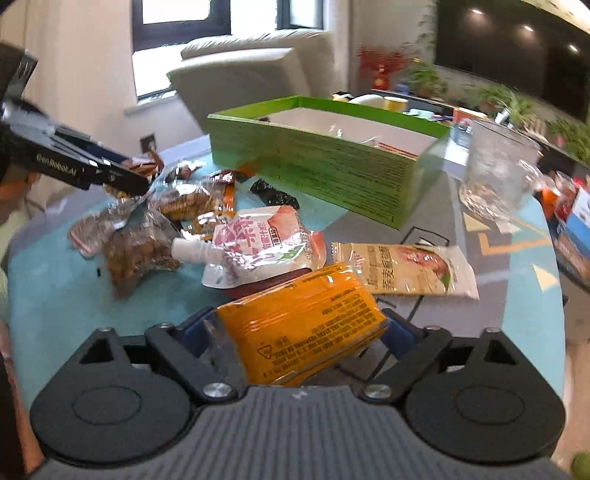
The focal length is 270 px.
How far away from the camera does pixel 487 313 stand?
0.16m

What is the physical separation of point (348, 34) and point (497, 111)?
4.753ft

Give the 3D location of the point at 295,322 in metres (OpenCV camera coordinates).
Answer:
(-0.001, 0.032, 0.110)

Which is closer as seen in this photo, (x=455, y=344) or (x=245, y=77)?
(x=455, y=344)

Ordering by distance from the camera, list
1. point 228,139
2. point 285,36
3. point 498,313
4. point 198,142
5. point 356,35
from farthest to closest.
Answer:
point 356,35 → point 285,36 → point 198,142 → point 228,139 → point 498,313

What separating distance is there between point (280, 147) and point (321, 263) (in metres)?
0.15

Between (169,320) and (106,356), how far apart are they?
0.291 feet

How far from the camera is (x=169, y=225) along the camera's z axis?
0.630 feet

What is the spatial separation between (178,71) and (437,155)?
34.75 inches

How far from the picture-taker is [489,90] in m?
1.59

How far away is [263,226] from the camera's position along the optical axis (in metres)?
0.19

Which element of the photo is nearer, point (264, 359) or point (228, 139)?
point (264, 359)

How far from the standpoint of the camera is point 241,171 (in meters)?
0.31

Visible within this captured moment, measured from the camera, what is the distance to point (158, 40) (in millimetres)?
959

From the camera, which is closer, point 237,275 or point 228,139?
point 237,275

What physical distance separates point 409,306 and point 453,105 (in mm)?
2441

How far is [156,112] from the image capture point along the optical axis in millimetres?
1079

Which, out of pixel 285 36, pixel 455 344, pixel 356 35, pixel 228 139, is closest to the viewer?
pixel 455 344

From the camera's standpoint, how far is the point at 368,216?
24.8cm

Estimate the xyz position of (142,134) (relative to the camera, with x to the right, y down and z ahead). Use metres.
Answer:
(-0.735, -0.525, 1.071)

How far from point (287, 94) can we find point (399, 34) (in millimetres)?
2127

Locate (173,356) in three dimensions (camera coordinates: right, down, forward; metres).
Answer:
(-0.036, 0.032, 0.069)

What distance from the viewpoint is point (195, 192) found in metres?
0.24
